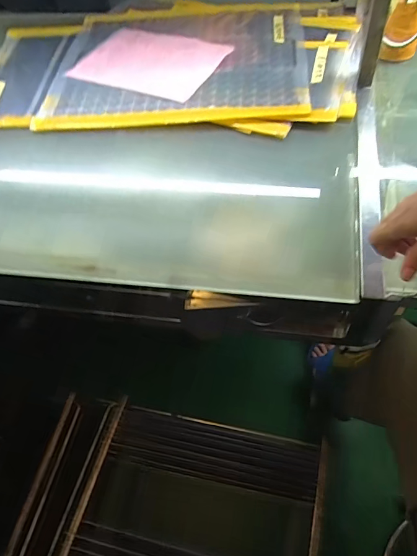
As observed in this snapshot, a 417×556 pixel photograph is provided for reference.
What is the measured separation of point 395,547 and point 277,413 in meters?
0.42

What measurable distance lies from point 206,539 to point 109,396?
0.44m

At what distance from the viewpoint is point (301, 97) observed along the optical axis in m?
0.72

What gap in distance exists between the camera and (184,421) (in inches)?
34.91

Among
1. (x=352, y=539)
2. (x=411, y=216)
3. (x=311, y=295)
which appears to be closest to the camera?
(x=411, y=216)

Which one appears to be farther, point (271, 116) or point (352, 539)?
point (352, 539)

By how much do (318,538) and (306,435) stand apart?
0.31m

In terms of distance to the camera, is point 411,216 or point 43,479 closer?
point 411,216

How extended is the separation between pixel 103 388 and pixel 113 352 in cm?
9.8

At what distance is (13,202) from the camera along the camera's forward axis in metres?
0.63

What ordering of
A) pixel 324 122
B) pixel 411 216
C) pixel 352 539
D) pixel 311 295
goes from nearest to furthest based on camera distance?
pixel 411 216, pixel 311 295, pixel 324 122, pixel 352 539

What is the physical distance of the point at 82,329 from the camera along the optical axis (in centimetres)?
100.3

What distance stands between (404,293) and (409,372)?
0.16 m

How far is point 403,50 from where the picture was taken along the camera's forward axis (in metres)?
0.78

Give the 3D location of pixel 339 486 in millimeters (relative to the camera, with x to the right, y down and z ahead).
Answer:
(350, 557, 926)

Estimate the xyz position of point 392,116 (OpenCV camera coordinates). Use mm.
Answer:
(335, -289, 678)

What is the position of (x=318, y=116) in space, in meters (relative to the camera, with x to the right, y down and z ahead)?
(0.198, -0.285, 0.681)

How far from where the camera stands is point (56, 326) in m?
0.98

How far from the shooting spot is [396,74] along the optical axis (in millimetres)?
794

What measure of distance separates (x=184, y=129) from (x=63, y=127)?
227mm

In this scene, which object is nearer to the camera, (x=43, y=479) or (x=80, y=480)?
(x=80, y=480)

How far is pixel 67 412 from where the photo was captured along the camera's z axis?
3.189 ft

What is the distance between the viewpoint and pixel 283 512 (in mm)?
896
